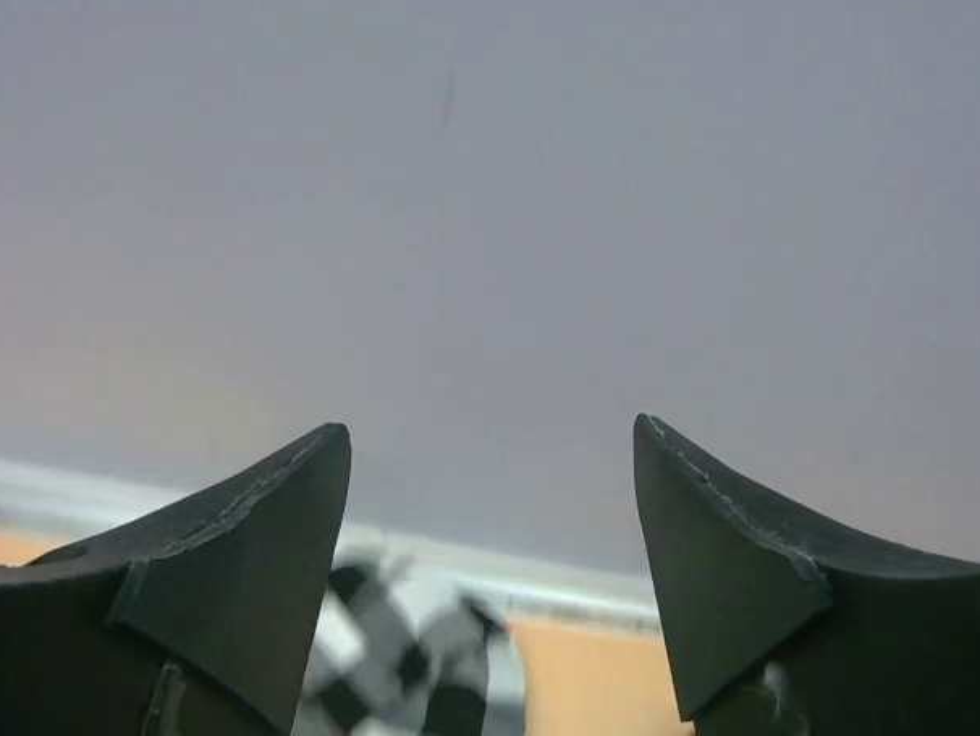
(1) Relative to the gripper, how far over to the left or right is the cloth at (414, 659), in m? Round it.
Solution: left: 0.05
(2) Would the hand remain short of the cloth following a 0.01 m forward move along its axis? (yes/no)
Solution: yes
